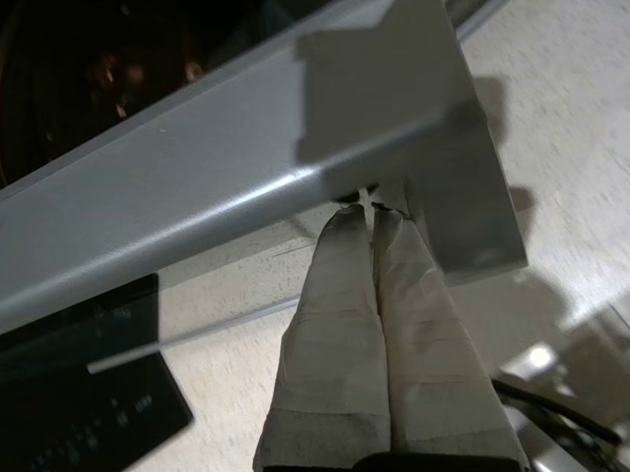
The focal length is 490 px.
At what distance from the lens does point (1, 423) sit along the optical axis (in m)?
0.514

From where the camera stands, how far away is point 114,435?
45.6cm

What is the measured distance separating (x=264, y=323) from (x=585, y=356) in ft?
0.797

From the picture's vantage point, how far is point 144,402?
0.443 m

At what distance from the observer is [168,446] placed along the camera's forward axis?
0.436 metres

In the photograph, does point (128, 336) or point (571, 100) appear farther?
point (128, 336)

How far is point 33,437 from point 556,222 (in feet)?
1.754

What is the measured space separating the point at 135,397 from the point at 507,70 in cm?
42.0

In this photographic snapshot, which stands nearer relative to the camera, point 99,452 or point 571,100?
point 571,100

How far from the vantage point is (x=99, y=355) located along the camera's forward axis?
1.521ft

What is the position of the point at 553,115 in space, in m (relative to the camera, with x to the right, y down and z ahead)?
(0.168, -0.084, 0.337)

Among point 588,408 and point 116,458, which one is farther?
point 116,458

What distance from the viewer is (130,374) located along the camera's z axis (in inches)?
17.71

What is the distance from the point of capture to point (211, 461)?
1.378 ft

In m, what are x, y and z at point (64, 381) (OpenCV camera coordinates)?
(-0.250, 0.146, 0.481)

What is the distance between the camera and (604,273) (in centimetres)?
32.0

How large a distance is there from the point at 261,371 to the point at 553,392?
225 millimetres

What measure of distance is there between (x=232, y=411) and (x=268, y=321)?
0.086 m

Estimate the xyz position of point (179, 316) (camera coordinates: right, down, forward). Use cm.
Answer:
(-12.4, 7.3, 44.1)

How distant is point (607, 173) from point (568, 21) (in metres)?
0.111

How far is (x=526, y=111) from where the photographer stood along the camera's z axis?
0.344 m
